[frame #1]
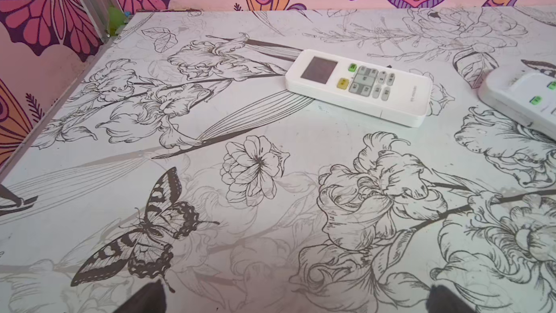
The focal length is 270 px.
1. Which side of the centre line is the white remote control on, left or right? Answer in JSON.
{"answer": "right"}
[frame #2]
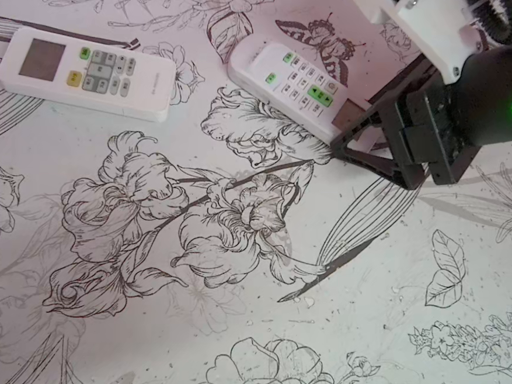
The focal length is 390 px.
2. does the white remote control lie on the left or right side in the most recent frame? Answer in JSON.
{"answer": "left"}
